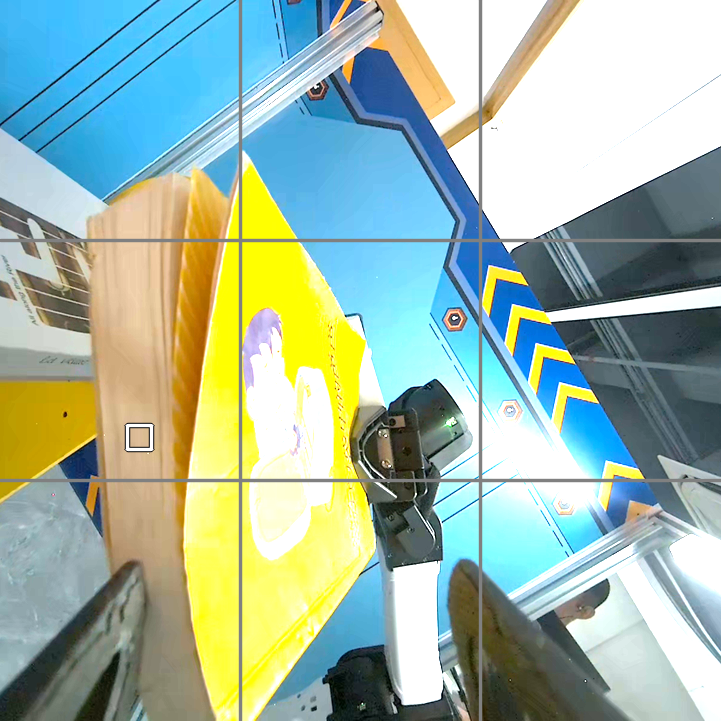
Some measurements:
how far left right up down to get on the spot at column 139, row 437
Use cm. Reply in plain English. Move the gripper 3.8 centimeters to the left and 2.7 centimeters up.
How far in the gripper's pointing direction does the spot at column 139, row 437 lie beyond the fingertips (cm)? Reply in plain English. Roughly 1.7 centimeters.
